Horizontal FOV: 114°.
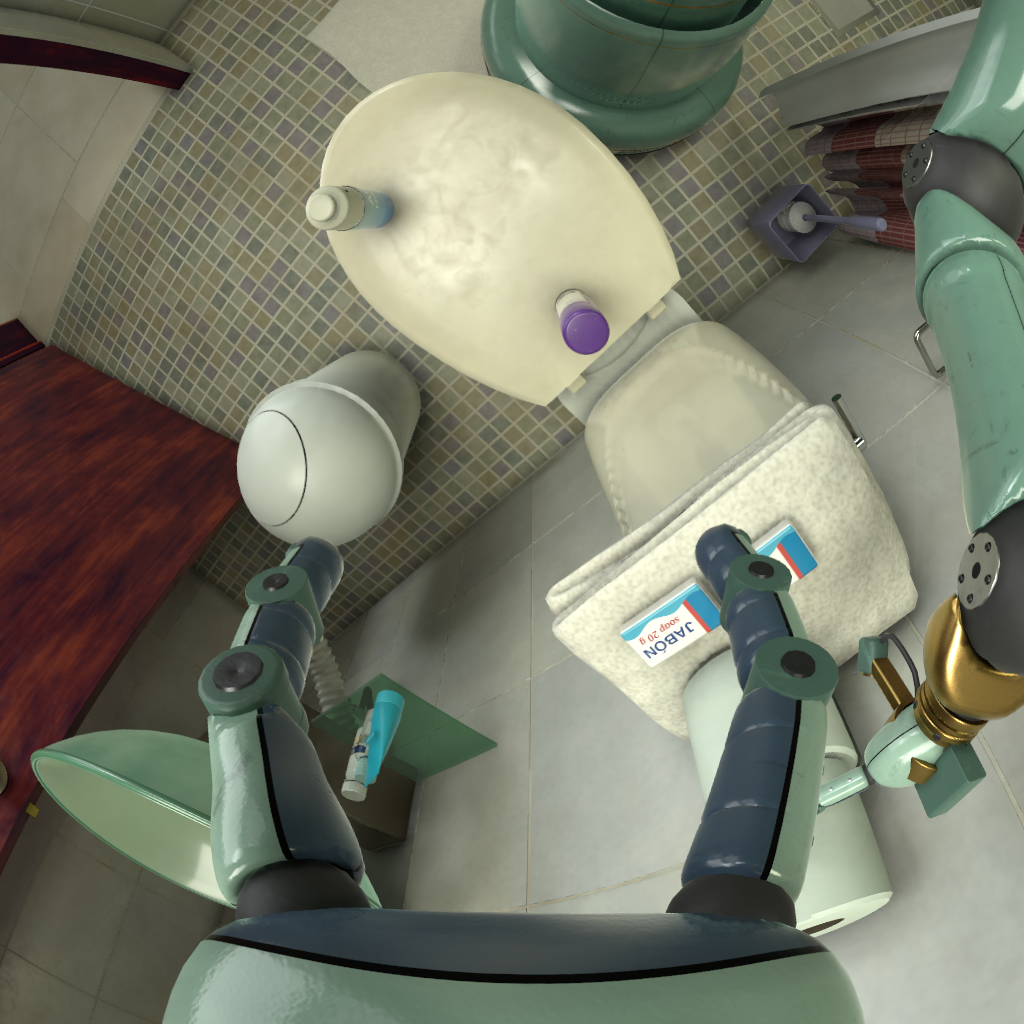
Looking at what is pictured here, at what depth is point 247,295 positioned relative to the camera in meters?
1.00

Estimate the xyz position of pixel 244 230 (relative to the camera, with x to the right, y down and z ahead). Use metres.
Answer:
(-0.599, -0.631, 0.923)

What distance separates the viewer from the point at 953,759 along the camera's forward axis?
14.0 cm

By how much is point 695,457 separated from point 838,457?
0.18m

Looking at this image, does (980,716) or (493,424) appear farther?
(493,424)

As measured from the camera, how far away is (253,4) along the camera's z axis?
2.041 ft

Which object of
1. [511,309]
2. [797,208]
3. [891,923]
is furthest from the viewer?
[797,208]

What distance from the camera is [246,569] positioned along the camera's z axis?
1.43 metres

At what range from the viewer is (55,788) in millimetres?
400

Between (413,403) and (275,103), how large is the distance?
76.4 cm

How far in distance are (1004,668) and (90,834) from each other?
147.8cm

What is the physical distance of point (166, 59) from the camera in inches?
23.87

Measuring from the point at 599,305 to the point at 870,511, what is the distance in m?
0.43

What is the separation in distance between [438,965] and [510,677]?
75.2cm

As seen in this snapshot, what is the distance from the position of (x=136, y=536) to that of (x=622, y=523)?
2.962ft

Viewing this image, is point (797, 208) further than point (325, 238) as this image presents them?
No

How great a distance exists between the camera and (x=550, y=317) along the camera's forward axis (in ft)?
2.02

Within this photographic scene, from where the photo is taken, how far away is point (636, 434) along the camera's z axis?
57.5 cm

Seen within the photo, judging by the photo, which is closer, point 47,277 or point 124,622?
point 124,622

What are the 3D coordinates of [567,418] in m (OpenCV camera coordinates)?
(0.126, -0.213, 1.153)

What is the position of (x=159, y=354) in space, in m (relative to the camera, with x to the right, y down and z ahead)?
(-0.916, -0.409, 1.073)

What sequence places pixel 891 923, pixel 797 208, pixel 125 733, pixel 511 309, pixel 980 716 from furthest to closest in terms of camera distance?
pixel 797 208 → pixel 511 309 → pixel 125 733 → pixel 891 923 → pixel 980 716

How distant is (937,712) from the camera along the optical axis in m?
0.15
